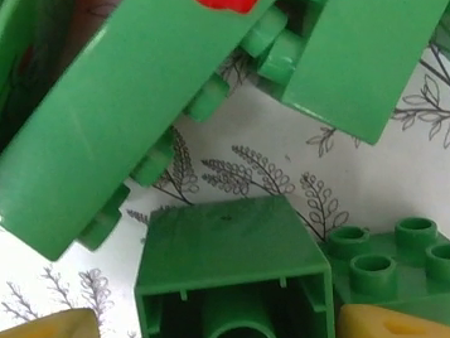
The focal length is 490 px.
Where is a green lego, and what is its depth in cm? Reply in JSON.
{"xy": [236, 307], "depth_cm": 8.4}
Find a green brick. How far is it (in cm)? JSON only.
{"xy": [412, 271], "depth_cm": 10.2}
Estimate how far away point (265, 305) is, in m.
0.088
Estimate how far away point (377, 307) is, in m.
0.088
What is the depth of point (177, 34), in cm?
8.0
